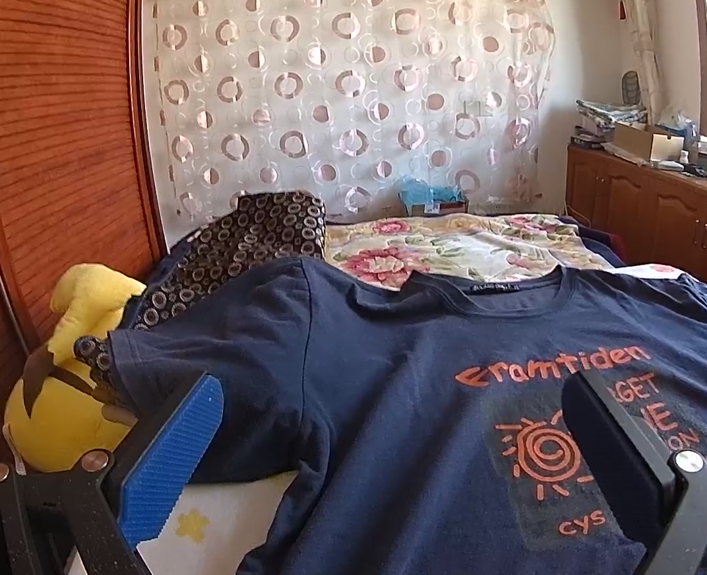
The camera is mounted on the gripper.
Work out whether point (x=486, y=30) or point (x=316, y=470) is the more distant one.
point (x=486, y=30)
Work out whether point (x=406, y=59) or point (x=79, y=55) is the more distant one.
point (x=406, y=59)
Work out whether point (x=585, y=25) or point (x=291, y=302) is the more distant one.
point (x=585, y=25)
How far into the scene is point (x=322, y=189), counting from the camera? No need to be exact.
207 centimeters
How far is point (x=322, y=189) from point (x=316, y=470)? No need to be exact.
193 centimeters
Give the 3D distance separating point (x=486, y=30) and point (x=585, y=25). No need to be exact.
63 centimeters
